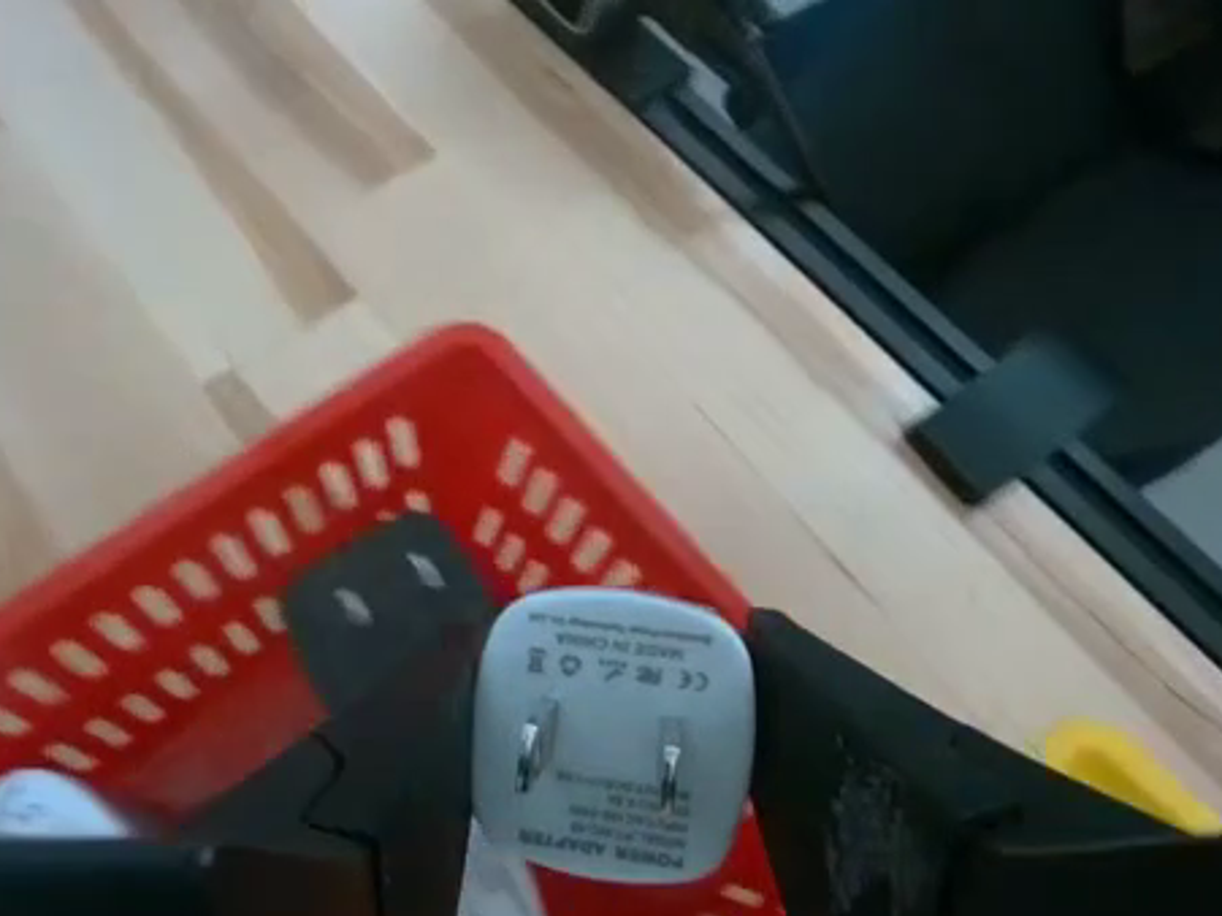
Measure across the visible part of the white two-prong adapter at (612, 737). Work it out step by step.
Actual size ≈ 3.0 cm
Edge pixels: (595, 876), (630, 591)
Apparent size = √((630 - 595)² + (876 - 591)²) = 287 px
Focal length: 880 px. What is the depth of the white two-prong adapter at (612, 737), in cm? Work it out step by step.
Depth = focal length · actual size / apparent size = 880 · 3.0 / 287 = 9.2 cm
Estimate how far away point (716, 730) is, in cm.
9.1
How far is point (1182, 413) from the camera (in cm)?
61.6
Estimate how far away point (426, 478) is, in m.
0.16
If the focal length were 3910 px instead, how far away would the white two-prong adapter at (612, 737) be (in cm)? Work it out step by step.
Depth = focal length · actual size / apparent size = 3910 · 3.0 / 287 = 40.9 cm
